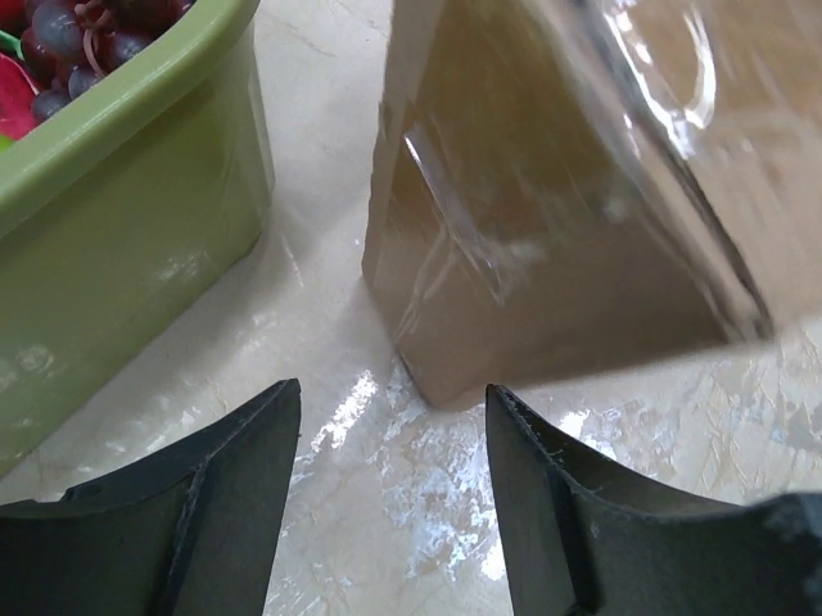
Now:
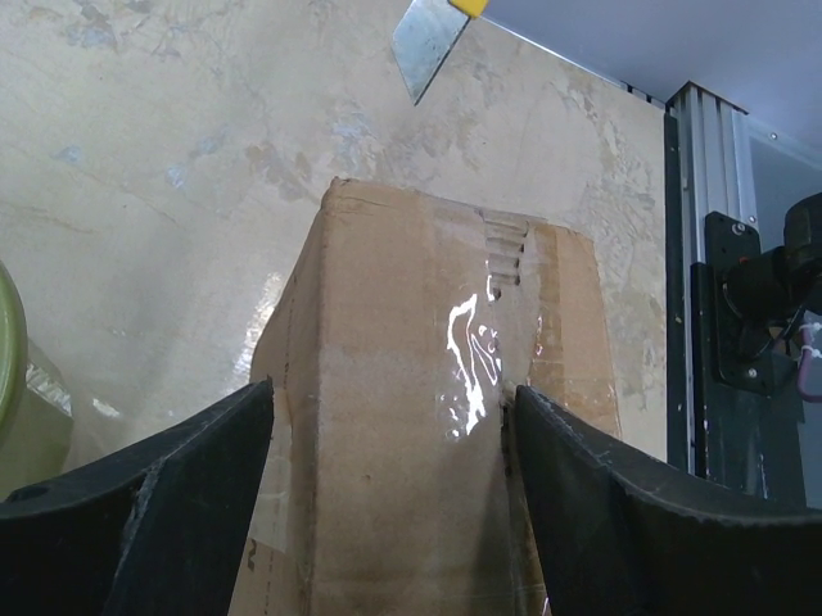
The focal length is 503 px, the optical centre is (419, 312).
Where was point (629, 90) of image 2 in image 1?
out of view
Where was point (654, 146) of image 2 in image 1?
out of view
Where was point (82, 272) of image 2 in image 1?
[315, 89]
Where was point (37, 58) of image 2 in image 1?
out of view
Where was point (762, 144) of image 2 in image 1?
out of view
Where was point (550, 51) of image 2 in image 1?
out of view
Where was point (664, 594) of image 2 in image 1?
on the gripper
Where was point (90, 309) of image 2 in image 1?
[312, 124]
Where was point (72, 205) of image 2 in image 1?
[322, 29]
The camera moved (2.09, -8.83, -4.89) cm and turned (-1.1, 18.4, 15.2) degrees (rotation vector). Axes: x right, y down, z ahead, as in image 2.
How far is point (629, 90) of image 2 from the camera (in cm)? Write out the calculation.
In image 1: out of view, so can't triangulate
Depth: about 63.6 cm
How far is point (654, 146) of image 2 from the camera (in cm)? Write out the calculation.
In image 1: out of view, so can't triangulate
Depth: about 58.2 cm
